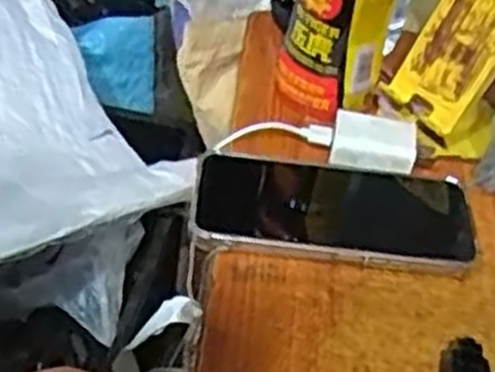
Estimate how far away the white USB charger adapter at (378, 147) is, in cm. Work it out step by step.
Endpoints: (331, 138), (417, 148)
Real span: about 5.6 cm
Span in the image = sqrt((417 - 331)^2 + (148 - 138)^2) = 87 px
Focal length: about 850 px
Depth = focal length * real span / span in the image = 850 * 5.6 / 87 = 54.7 cm
